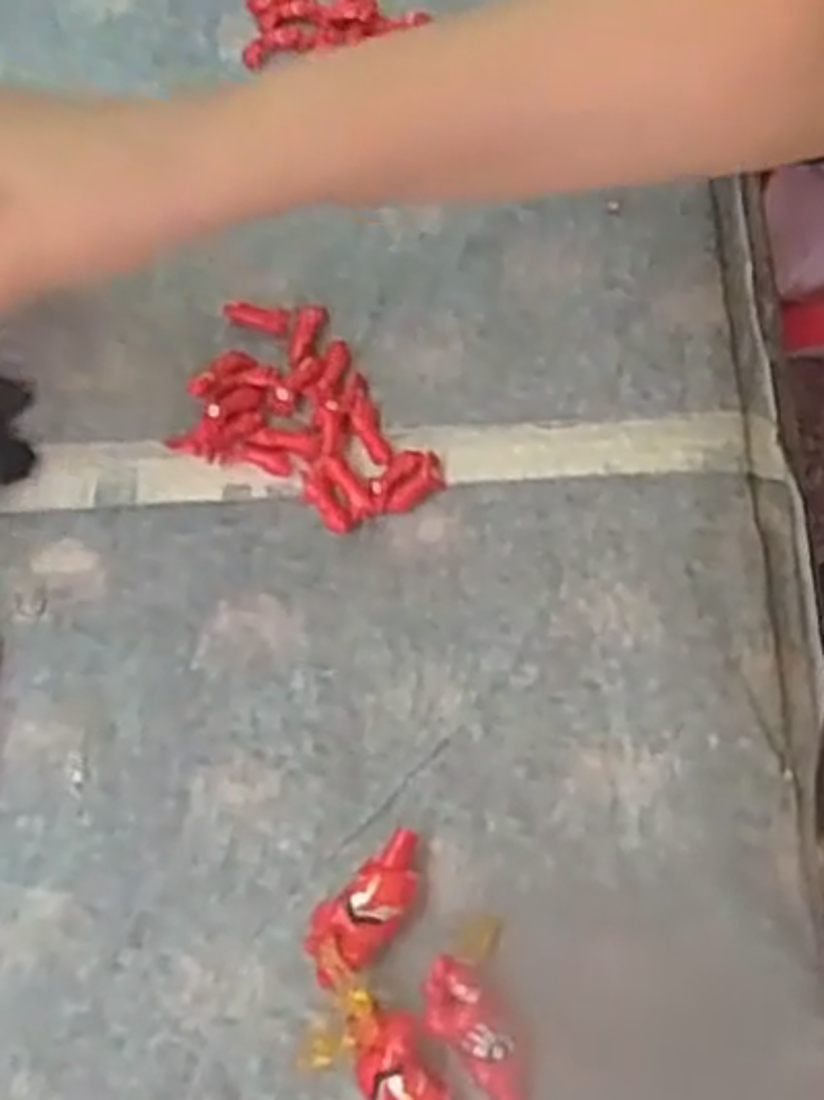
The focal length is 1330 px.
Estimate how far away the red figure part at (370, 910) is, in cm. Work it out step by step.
Endpoints: (307, 956), (422, 846)
Real size ≈ 4.3 cm
Apparent size = √((422 - 307)² + (956 - 846)²) = 159 px
Distance from the camera = focal length × real size / apparent size = 1330 × 4.3 / 159 = 36.0 cm
